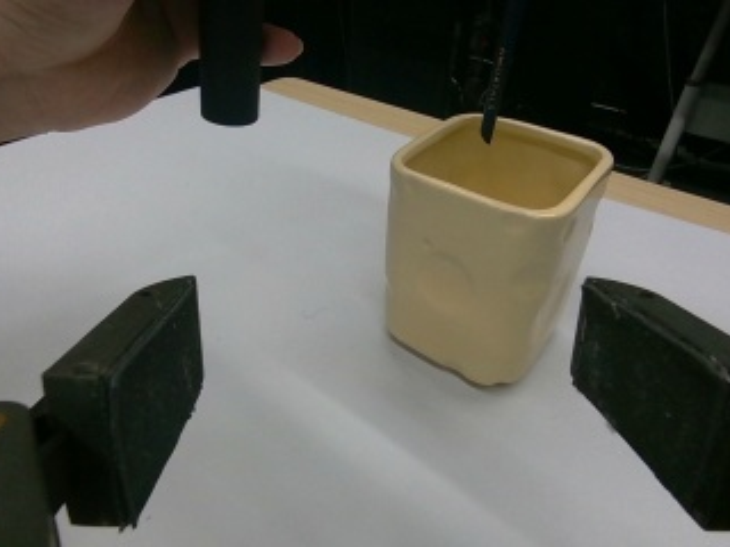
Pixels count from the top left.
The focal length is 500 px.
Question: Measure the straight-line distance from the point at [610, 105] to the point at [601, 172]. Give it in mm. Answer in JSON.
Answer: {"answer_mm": 1956}

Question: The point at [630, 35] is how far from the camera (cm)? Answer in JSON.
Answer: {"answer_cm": 171.4}

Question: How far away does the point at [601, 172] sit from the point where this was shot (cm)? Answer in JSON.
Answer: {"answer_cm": 21.5}

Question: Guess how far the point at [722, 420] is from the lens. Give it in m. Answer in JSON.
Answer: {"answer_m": 0.067}

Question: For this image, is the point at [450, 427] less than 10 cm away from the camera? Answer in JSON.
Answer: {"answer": false}

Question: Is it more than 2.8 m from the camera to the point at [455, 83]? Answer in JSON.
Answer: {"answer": false}

